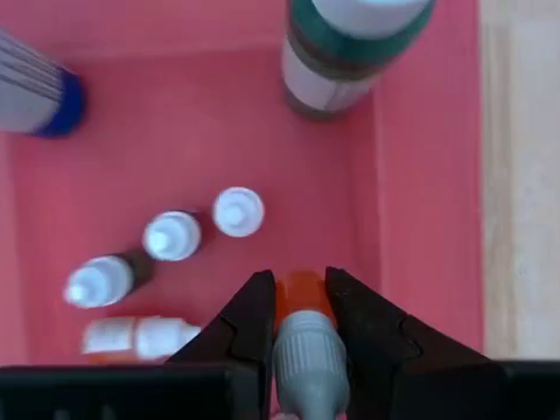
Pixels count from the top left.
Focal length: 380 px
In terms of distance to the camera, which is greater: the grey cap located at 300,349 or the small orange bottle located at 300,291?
small orange bottle

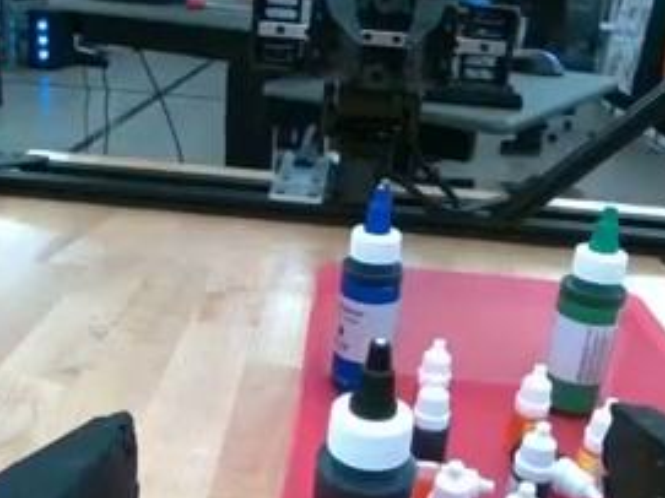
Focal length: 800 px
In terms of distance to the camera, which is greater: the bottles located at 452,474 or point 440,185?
point 440,185

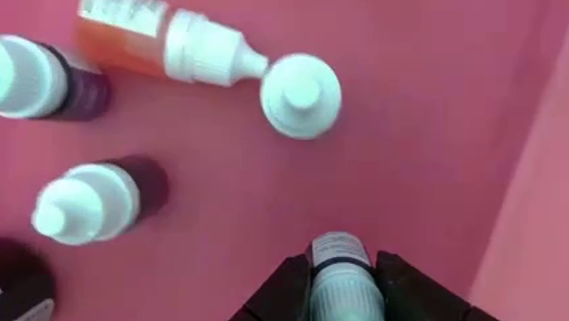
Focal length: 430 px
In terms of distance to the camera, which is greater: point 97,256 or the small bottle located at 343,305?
point 97,256

